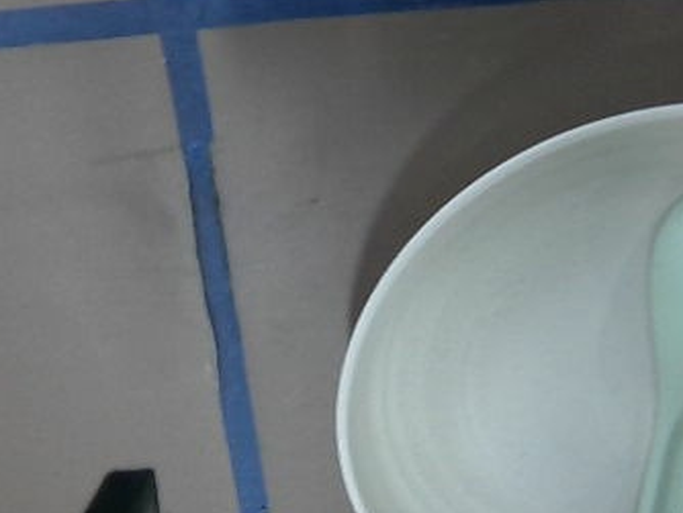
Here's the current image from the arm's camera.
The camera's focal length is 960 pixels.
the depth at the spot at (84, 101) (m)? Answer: around 0.266 m
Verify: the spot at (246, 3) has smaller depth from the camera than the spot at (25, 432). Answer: yep
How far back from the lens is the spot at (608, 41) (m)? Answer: around 0.259 m
